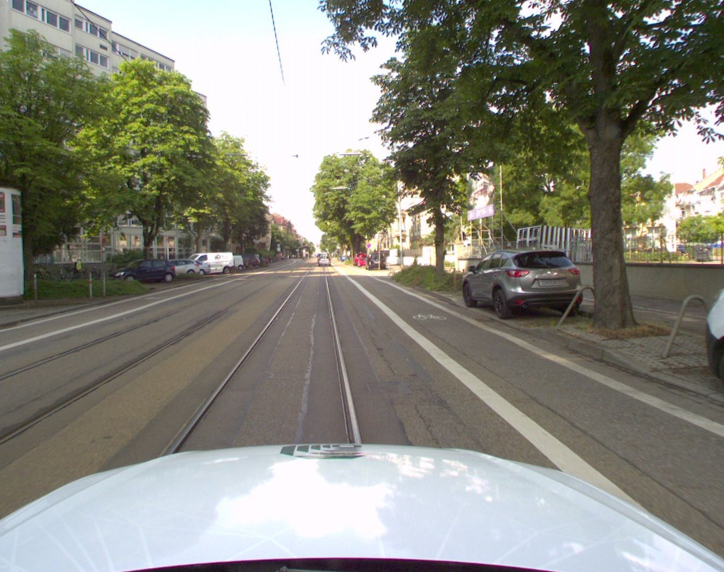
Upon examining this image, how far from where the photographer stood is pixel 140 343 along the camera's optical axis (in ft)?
29.7

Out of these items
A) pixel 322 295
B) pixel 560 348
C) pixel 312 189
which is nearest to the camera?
pixel 560 348

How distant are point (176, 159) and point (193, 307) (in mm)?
15807

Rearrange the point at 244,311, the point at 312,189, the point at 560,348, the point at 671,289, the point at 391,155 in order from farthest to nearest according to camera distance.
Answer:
the point at 312,189 > the point at 391,155 > the point at 244,311 > the point at 560,348 > the point at 671,289

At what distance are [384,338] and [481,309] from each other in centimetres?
640

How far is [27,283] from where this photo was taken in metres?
16.6

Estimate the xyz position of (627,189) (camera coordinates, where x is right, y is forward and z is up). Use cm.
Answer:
(2123, 4237, 787)

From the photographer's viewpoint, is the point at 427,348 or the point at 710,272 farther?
the point at 427,348

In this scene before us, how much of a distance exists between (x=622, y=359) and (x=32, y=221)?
1821cm

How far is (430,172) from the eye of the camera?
76.0 ft

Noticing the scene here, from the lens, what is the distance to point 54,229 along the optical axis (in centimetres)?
1966

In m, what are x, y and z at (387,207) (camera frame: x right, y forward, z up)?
(3.01, 67.06, 10.51)

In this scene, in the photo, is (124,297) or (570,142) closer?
(570,142)

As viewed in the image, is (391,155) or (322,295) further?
(391,155)

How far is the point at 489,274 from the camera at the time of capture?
1304 centimetres

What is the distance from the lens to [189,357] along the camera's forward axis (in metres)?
7.65

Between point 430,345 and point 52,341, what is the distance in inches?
292

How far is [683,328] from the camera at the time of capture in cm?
617

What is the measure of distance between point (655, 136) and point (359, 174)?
58.1 m

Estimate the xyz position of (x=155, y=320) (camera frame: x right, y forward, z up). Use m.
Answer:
(-5.47, 12.60, -0.89)

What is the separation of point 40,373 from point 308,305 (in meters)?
9.73

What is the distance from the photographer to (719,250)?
19.0ft

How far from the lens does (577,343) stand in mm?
8826
